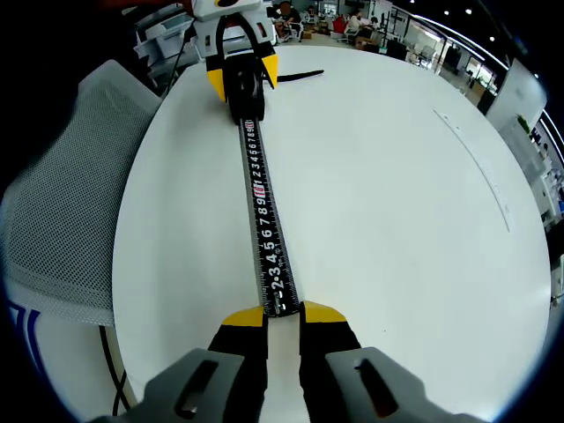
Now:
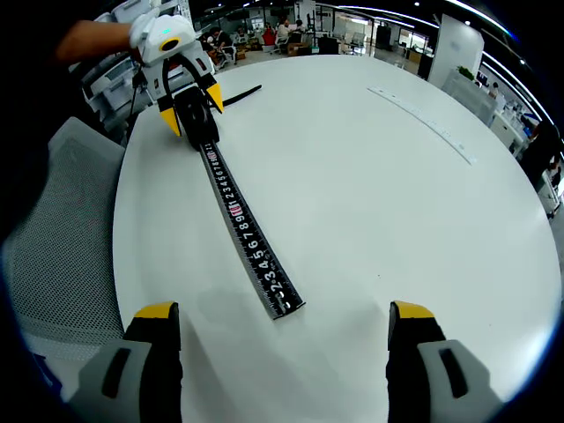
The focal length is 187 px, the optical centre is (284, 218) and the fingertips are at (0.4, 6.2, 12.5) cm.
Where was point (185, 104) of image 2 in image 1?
[235, 70]
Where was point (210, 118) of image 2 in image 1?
[259, 92]
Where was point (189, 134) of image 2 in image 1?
[231, 104]
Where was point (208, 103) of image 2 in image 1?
[262, 75]
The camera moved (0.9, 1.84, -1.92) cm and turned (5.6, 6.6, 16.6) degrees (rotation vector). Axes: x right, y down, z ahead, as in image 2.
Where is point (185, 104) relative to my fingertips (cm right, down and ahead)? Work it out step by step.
In image 1: (235, 70)
Lens distortion: too large to triangulate
Estimated depth ~ 18.9 cm
Right of the camera ~ -13.3 cm
Down from the camera ~ -15.2 cm
From the fingertips = (right, down, depth) - fingertips = (-13.3, -15.2, 18.9) - (0.4, 6.2, 12.5) = (-13.7, -21.4, 6.4) cm
Would the fingertips close on that exact spot? no
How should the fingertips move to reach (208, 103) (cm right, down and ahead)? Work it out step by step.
In image 1: (262, 75)
Lens distortion: too large to triangulate
Estimated depth ~ 21.0 cm
Right of the camera ~ -10.8 cm
Down from the camera ~ -16.1 cm
From the fingertips = (right, down, depth) - fingertips = (-10.8, -16.1, 21.0) - (0.4, 6.2, 12.5) = (-11.2, -22.3, 8.5) cm
Would the fingertips close on that exact spot? no
